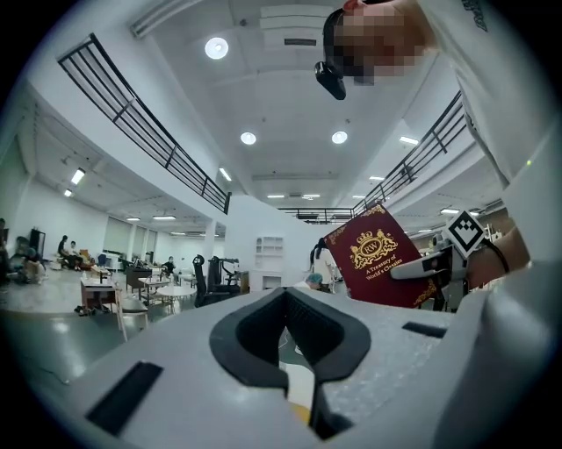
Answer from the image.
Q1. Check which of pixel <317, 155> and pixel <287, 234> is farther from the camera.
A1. Pixel <317, 155>.

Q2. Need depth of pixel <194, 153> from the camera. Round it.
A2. 3.4 m.

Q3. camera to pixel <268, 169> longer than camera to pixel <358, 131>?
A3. Yes.

